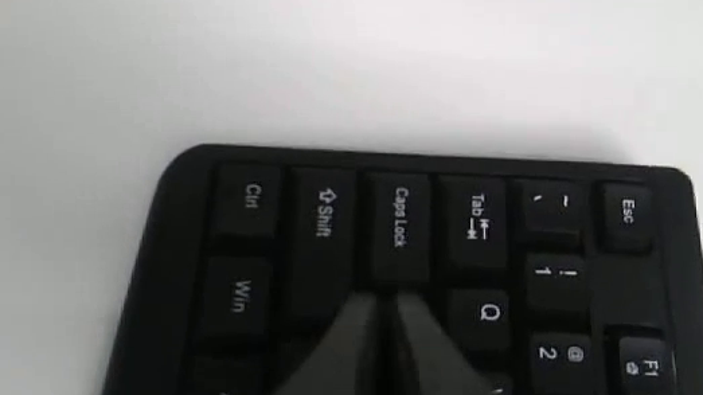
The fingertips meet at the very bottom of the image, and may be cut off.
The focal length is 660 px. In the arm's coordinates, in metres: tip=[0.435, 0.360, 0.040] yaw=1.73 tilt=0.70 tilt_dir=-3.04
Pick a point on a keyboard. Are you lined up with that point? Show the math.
Keyboard: at (559, 272)
Where the gripper would land if lowered vertically: (367, 389)
Error right in the picture ≈ 0.046 m
Error up in the picture ≈ 0.027 m
Picture right, in the arm's axes = (cos(yaw), sin(yaw)) = (cos(1.73), sin(1.73)) = (-0.159, 0.987)
Picture up, in the arm's axes = (-sin(yaw), cos(yaw)) = (-0.987, -0.159)
Move = error right · picture right + error up · picture up = 0.046 · (-0.159, 0.987) + 0.027 · (-0.987, -0.159) = (-0.034, 0.041) m
New position = tip + move = (0.435, 0.360) + (-0.034, 0.041) = (0.401, 0.401) m
Length of the move = √((-0.034)² + 0.041²) = 0.053 m
Lined up (within 0.02 m)? 0.053 ≥ 0.02, so no
